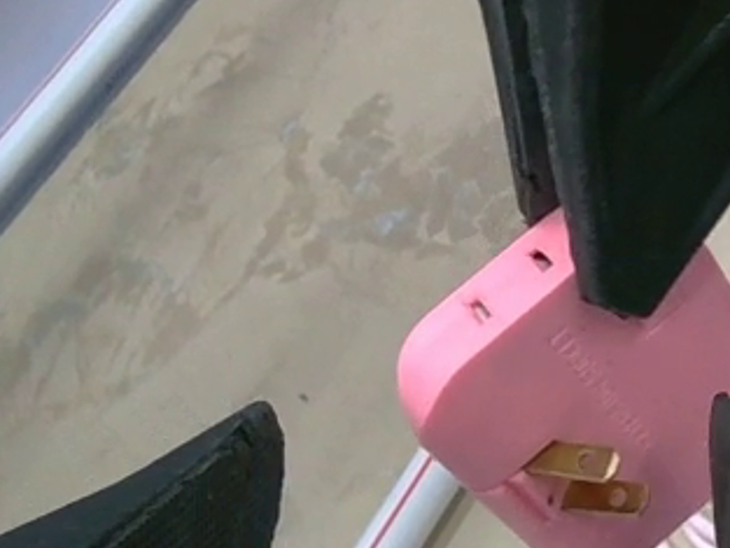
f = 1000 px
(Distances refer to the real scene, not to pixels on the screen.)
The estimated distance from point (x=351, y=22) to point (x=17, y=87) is 221 mm.
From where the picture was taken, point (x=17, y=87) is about 692 mm away.
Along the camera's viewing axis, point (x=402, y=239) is 544 mm out.
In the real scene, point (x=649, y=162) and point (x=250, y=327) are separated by 441 mm, point to point.
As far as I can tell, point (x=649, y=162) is 132 mm from the camera.
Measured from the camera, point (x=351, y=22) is 636 mm away.
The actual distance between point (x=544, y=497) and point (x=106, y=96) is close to 585 mm.
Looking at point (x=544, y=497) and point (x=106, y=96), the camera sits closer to point (x=544, y=497).
